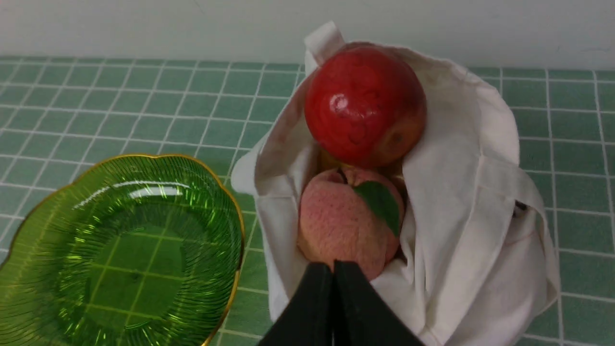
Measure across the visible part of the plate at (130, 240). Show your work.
True size ≈ 25.5 cm
Edges: (9, 250), (244, 250)
Size in pixels = 244 − 9 = 235 px
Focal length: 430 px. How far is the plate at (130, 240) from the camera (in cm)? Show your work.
Distance = focal length × true size ÷ size in pixels = 430 × 25.5 ÷ 235 = 46.7 cm
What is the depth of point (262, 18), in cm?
53.3
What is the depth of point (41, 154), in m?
0.554
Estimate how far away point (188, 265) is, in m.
0.445
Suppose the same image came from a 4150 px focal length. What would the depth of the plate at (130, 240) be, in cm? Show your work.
Distance = focal length × true size ÷ size in pixels = 4150 × 25.5 ÷ 235 = 450.3 cm
